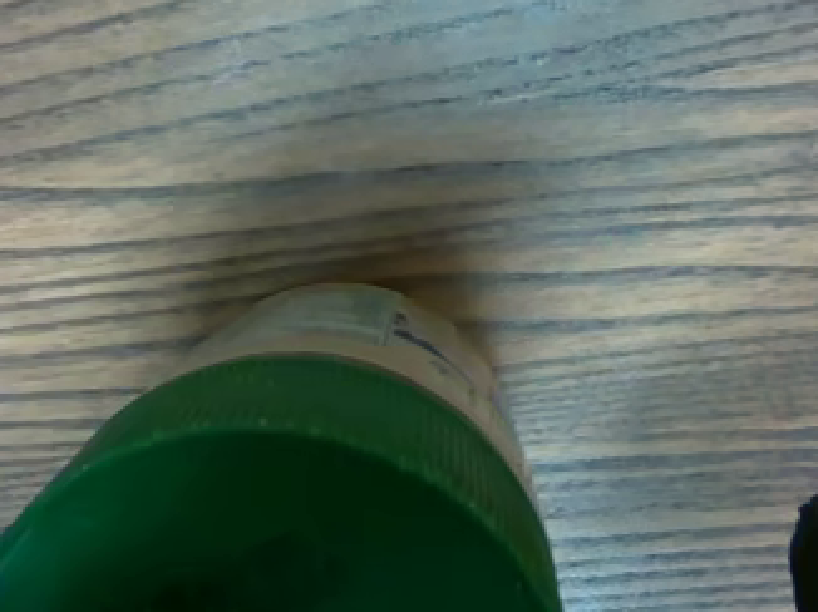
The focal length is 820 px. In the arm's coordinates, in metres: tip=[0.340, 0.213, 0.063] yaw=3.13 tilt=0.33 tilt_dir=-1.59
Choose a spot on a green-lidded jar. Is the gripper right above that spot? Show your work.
Green-lidded jar: pixel (267, 535)
Going straight down, the gripper lands at: (402, 530)
Error right in the image ≈ -0.012 m
Error up in the image ≈ 0.010 m
Image right, in the arm's axes = (cos(yaw), sin(yaw)) = (cos(3.13), sin(3.13)) = (-1.000, 0.012)
Image up, in the arm's axes = (-sin(yaw), cos(yaw)) = (-0.012, -1.000)
Move = error right × image right + error up × image up = -0.012 × (-1.000, 0.012) + 0.010 × (-0.012, -1.000) = (0.012, -0.010) m
New position = tip + move = (0.340, 0.213) + (0.012, -0.010) = (0.352, 0.203) m
Distance to move = √(0.012² + (-0.010)²) = 0.016 m
Lined up (within 0.02 m)? 0.016 < 0.02, so yes
